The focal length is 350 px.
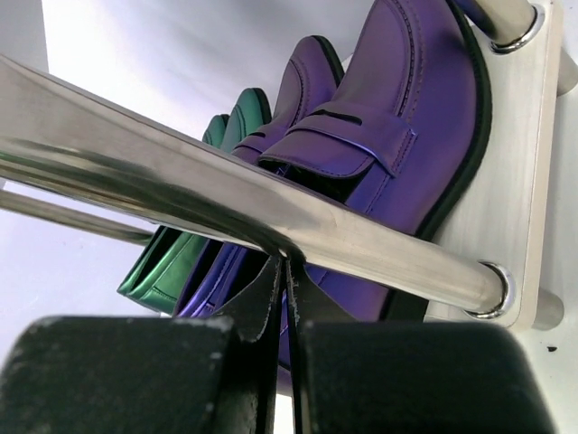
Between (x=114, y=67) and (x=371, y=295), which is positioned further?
(x=114, y=67)

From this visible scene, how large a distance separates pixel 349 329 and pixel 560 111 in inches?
11.32

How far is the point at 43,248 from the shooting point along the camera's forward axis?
777 millimetres

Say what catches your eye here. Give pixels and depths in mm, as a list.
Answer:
- purple shoes (397, 118): 198 mm
- metal post (361, 239): 134 mm

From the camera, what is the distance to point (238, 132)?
1.430ft

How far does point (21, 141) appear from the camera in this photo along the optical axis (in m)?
0.087

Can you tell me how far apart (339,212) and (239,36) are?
47.5cm

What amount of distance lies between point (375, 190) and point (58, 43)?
669mm

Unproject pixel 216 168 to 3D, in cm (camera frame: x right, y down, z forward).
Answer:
(-2.3, -1.5, 10.9)

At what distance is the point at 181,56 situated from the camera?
1.883 feet

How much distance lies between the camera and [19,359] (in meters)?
0.032

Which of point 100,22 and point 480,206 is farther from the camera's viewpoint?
point 100,22

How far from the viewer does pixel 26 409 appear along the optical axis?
29mm

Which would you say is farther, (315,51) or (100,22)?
(100,22)

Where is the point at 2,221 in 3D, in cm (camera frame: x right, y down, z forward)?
(-61.2, 1.1, 74.3)

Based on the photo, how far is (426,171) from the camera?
0.193m

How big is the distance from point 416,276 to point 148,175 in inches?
4.41

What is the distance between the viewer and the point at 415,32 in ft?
0.702
